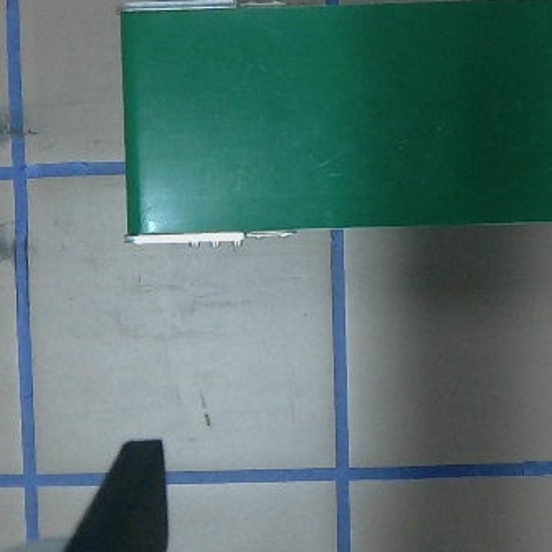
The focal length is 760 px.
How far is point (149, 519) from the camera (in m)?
0.13
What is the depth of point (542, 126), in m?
0.51
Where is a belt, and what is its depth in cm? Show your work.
Position in the image: (461, 109)
Edges: (488, 1), (495, 222)
Size in pixels = √((495 - 488)² + (222 - 1)²) = 221 px
True size ≈ 14.8 cm
Distance = focal length · true size / size in pixels = 760 · 14.8 / 221 = 50.9 cm
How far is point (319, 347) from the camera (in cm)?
58.9
